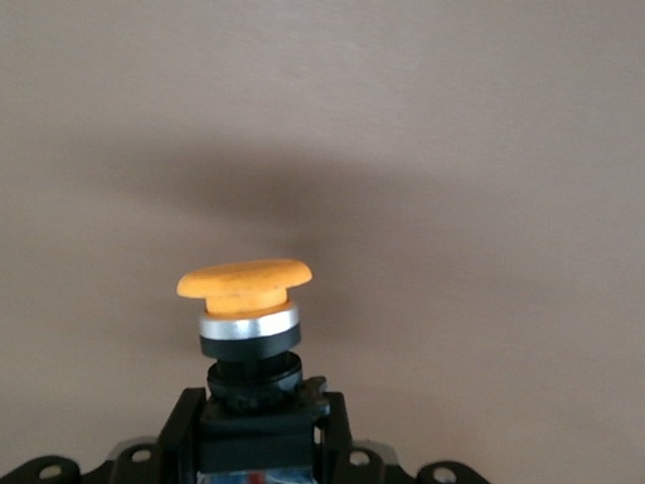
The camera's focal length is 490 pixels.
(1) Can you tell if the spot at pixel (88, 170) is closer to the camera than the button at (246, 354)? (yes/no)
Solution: No
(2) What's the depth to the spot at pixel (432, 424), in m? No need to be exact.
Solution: 0.32
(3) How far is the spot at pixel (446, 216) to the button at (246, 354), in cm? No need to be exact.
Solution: 18
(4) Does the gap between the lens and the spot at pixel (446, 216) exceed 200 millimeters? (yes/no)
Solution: Yes
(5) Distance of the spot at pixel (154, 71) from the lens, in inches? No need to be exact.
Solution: 10
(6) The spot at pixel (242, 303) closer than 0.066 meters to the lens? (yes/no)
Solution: No
